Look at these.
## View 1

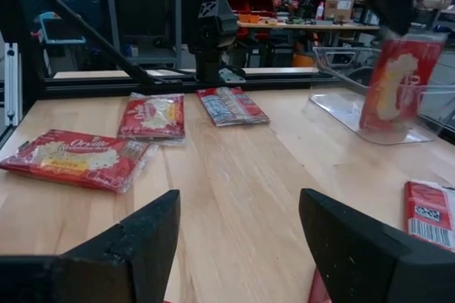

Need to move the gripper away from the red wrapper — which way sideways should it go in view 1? right
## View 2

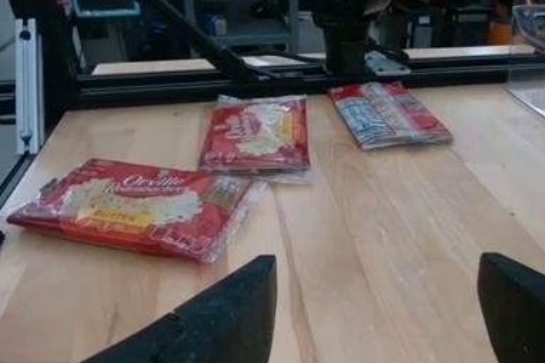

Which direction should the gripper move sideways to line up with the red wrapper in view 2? left
